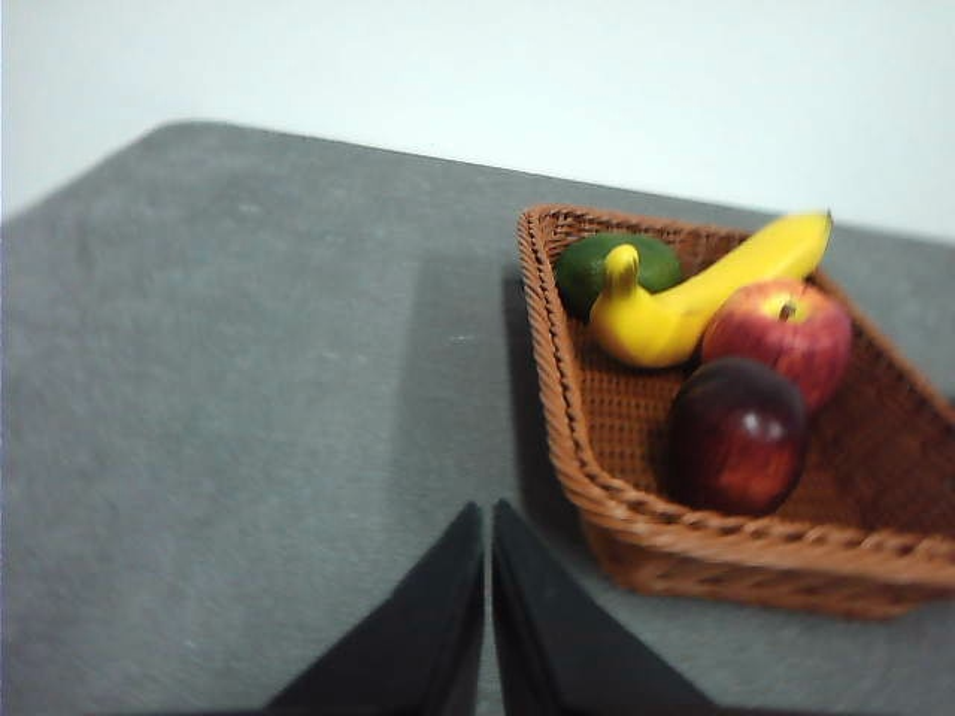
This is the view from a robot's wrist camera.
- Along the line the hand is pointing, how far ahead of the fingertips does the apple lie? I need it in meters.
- Looks like 0.203 m.
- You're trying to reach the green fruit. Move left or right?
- Confirmed: right.
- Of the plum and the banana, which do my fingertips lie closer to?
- That would be the plum.
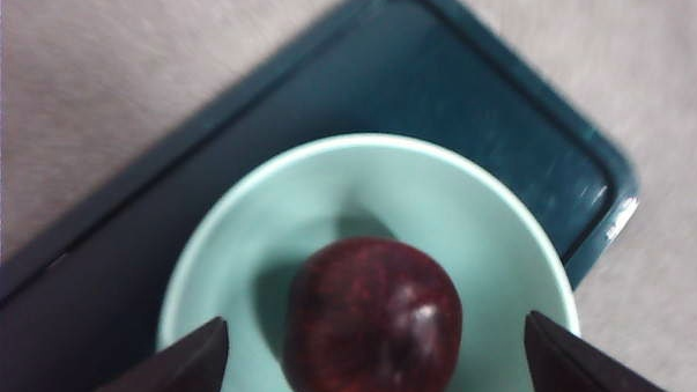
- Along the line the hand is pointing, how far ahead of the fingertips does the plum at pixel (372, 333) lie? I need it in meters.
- Looks like 0.022 m.
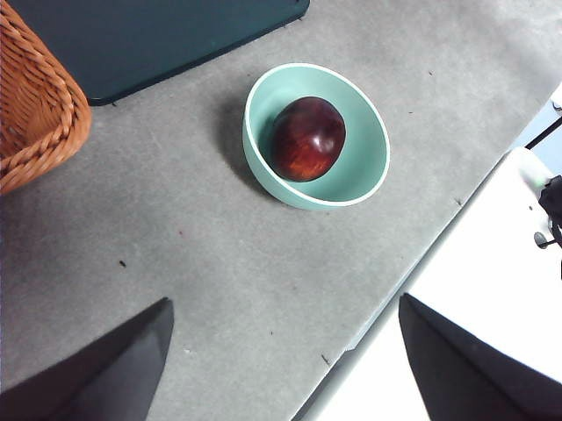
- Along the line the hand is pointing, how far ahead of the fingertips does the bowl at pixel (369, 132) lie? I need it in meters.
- Looks like 0.233 m.
